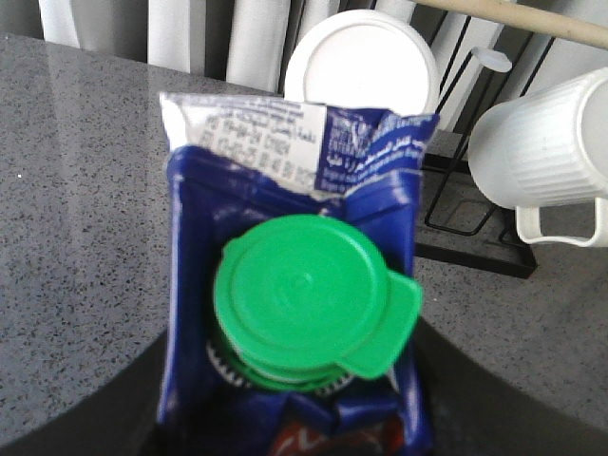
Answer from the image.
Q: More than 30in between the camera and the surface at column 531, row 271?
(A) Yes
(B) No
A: B
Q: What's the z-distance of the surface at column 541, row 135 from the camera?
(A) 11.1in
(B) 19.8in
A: A
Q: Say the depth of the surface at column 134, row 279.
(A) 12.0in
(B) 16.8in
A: A
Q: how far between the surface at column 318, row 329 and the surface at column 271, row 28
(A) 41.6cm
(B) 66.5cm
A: A
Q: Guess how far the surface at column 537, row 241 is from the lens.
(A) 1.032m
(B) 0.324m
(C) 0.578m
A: B
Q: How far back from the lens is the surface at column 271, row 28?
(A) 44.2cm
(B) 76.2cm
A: A
